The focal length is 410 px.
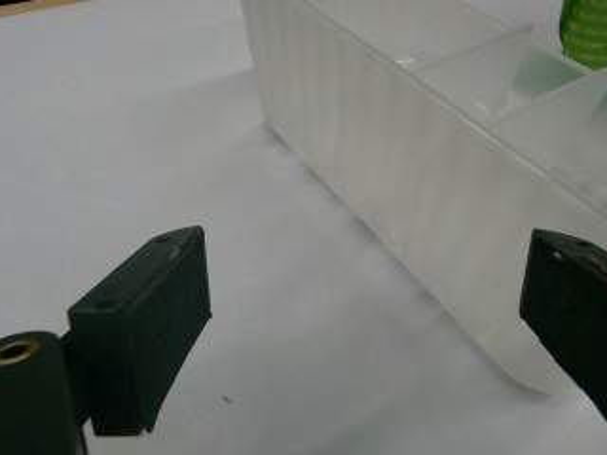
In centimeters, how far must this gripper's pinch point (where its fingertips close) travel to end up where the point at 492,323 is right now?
7.1

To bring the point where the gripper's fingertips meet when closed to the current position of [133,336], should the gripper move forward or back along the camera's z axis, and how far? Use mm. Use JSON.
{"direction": "back", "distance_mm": 44}

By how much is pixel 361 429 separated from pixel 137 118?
216 millimetres

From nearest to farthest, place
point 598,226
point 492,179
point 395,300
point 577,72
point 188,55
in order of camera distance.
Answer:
point 598,226 → point 492,179 → point 395,300 → point 577,72 → point 188,55

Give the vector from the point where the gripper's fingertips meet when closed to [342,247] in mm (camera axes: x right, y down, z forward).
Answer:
(3, 2, 86)

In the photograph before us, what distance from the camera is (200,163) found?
0.23m

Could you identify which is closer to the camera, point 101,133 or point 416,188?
point 416,188

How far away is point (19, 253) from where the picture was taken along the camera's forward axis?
196 mm

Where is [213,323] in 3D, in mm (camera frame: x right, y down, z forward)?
(-37, 40, 174)

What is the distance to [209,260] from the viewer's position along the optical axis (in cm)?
19.4

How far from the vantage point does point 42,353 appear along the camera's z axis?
0.212ft

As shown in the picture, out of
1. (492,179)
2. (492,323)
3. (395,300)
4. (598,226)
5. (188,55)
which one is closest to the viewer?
(598,226)

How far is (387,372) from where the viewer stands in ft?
0.53

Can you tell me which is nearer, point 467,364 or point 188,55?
point 467,364

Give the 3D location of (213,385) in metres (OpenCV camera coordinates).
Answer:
(-0.034, 0.060, 0.159)

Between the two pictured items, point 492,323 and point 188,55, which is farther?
point 188,55

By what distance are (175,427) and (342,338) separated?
7.0cm

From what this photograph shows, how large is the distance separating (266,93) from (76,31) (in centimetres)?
19.4

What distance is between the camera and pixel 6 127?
25.0cm

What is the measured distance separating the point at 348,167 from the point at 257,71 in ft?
0.27

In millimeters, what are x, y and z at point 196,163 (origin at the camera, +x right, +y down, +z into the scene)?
(-59, -35, 233)

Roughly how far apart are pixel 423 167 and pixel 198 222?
0.12 meters

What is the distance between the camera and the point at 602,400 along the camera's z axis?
7.1 cm

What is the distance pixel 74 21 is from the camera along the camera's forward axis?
331 millimetres

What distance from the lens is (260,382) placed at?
0.16 m

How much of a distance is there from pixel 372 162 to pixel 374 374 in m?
0.09

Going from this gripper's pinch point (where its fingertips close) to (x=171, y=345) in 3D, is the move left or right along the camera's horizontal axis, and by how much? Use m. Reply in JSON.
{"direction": "left", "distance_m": 0.042}
